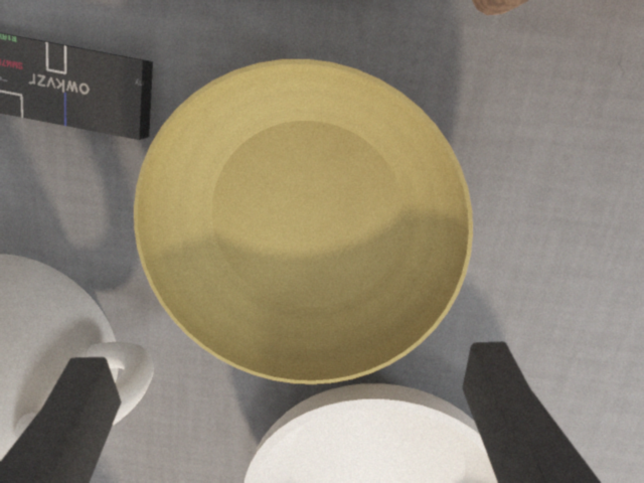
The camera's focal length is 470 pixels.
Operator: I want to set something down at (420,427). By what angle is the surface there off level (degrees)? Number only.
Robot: 0
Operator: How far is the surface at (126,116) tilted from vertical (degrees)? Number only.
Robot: 90
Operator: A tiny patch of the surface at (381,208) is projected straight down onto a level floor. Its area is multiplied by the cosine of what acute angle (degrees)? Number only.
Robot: 0
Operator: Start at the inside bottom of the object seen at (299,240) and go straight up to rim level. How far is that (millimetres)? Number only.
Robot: 23
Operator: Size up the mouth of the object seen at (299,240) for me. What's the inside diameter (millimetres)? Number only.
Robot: 105
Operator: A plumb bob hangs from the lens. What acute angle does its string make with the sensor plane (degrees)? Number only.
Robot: 70
